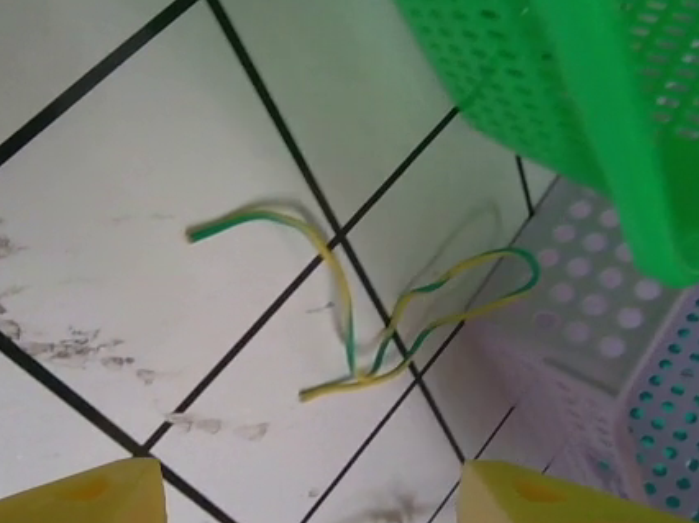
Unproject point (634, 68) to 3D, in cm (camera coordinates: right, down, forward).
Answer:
(5.8, -4.0, 13.6)

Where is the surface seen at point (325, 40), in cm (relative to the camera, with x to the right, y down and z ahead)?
(-0.8, -6.9, 20.2)

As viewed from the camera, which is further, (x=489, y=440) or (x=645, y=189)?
(x=489, y=440)

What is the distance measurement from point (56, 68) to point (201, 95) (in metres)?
0.041

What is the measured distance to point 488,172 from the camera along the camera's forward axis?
289mm

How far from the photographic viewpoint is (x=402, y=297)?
0.273 metres

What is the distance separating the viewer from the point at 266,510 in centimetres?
25.6

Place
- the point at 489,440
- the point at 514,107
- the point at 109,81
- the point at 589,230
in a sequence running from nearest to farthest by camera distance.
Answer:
the point at 109,81, the point at 514,107, the point at 589,230, the point at 489,440

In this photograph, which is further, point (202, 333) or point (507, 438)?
point (507, 438)

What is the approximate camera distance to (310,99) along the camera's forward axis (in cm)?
20.5

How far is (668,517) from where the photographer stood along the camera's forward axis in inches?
2.95

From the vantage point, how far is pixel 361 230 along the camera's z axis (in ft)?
0.797

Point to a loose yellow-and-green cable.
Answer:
(345, 297)

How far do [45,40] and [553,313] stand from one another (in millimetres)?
224

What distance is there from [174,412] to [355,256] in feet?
0.282

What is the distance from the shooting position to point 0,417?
165mm

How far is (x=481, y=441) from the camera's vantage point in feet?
1.221

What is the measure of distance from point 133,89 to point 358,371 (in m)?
0.151
